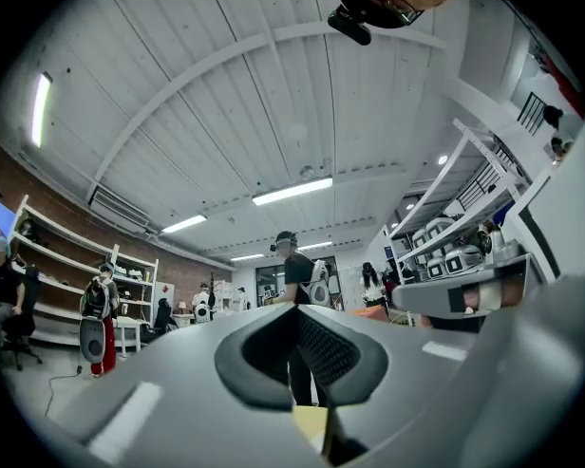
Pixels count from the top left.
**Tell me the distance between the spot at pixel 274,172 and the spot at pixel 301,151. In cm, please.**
Measured in 3D, the distance from the spot at pixel 274,172 to the spot at pixel 301,151 is 50.9 cm.

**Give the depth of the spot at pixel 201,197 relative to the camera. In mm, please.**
From the lens, the spot at pixel 201,197 is about 2273 mm away.

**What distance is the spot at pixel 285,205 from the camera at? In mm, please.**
Looking through the camera, the spot at pixel 285,205 is about 2843 mm away.

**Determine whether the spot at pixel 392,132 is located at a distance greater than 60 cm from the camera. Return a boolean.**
true

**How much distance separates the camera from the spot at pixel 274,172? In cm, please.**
The estimated depth of the spot at pixel 274,172 from the camera is 203.4 cm.

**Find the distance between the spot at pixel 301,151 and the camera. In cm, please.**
Looking through the camera, the spot at pixel 301,151 is about 174.9 cm away.

